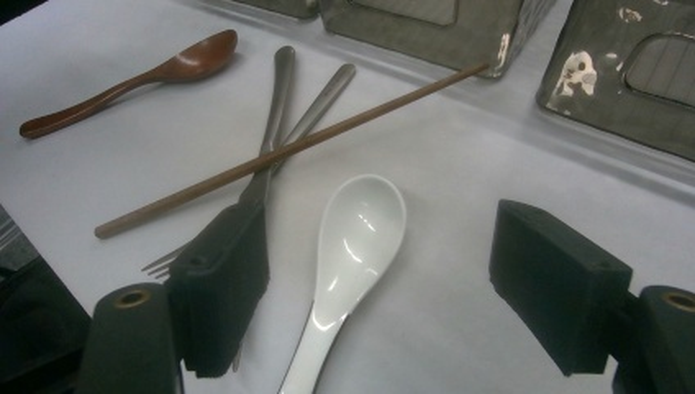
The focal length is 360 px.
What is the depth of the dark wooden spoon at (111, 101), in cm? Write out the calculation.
Physical size ≈ 17.5 cm
Endpoints: (31, 139), (236, 43)
Size in pixels = √((236 - 31)² + (139 - 43)²) = 226 px
Distance = focal length · physical size / size in pixels = 360 · 17.5 / 226 = 27.9 cm
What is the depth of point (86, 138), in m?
0.267
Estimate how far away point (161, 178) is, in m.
0.234
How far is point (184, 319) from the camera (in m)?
0.067
